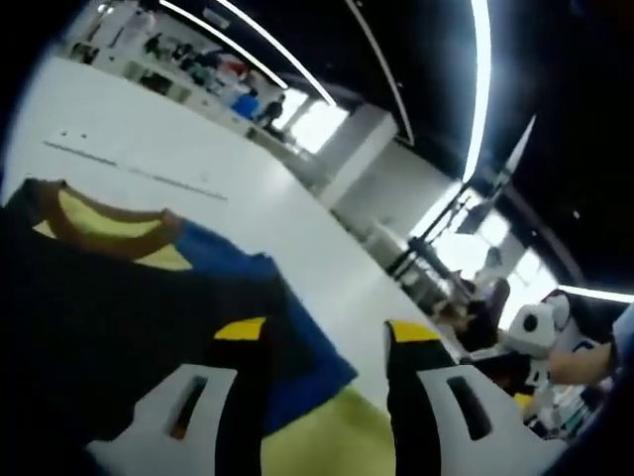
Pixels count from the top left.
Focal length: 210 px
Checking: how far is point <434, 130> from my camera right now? Looks like 327.0 cm.
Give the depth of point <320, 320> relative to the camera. Roughly 20.3 cm.
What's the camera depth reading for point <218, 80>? 362.7 cm or so.
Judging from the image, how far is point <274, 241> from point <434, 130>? Estimated: 416.9 cm.
